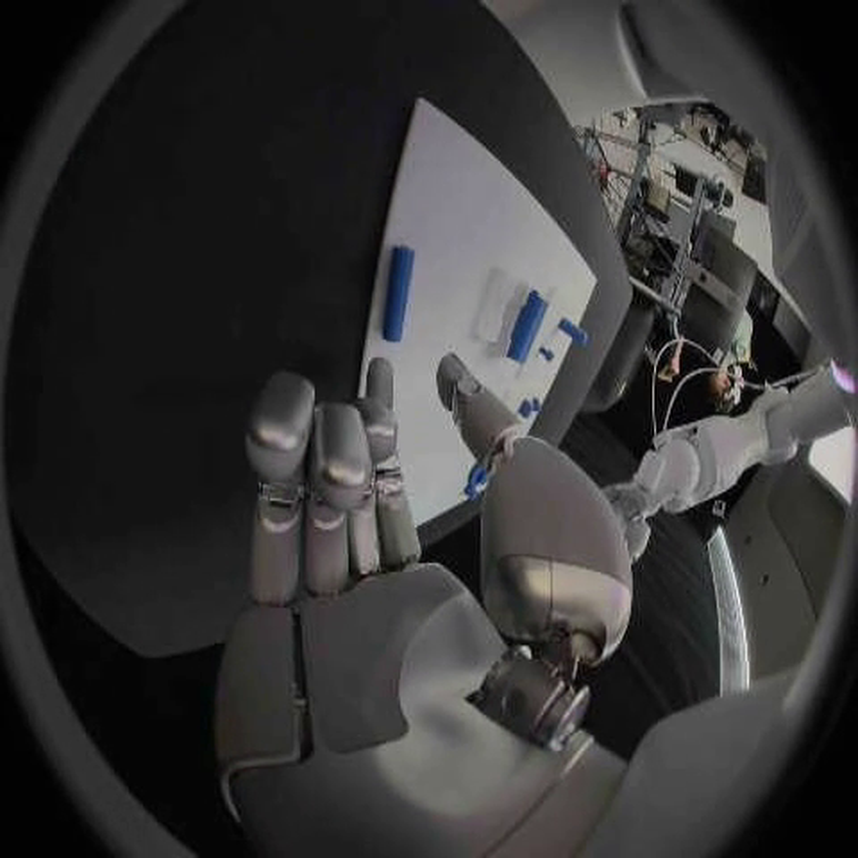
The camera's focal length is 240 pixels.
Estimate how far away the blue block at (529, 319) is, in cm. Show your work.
Real span ≈ 6.0 cm
Endpoints: (515, 359), (538, 294)
Span in the image = √((538 − 515)² + (359 − 294)²) = 69 px
Distance = focal length × real span ÷ span in the image = 240 × 6.0 ÷ 69 = 20.9 cm
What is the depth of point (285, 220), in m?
0.096
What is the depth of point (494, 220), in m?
0.161
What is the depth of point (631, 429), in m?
2.414
